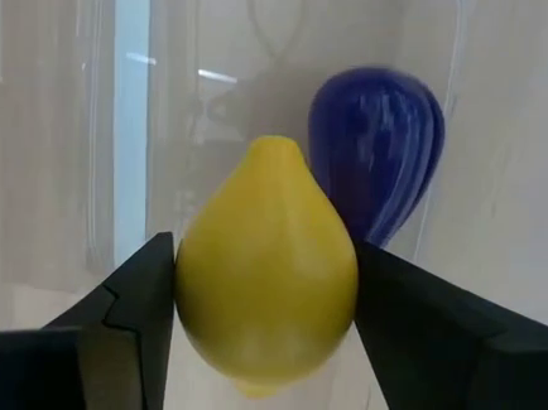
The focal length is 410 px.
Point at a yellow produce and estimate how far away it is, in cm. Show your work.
Location: (267, 265)
Edges: (214, 194), (316, 366)
Apparent size = sqrt((316 - 214)^2 + (366 - 194)^2) = 200 px
True size: about 4.4 cm
Depth = focal length * true size / apparent size = 410 * 4.4 / 200 = 9.0 cm
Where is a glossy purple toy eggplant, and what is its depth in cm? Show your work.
Location: (375, 114)
Edges: (309, 138), (434, 169)
Apparent size = sqrt((434 - 309)^2 + (169 - 138)^2) = 129 px
True size: about 3.4 cm
Depth = focal length * true size / apparent size = 410 * 3.4 / 129 = 10.8 cm
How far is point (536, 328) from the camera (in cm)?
6.4
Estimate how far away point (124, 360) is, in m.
0.058
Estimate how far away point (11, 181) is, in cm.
15.5
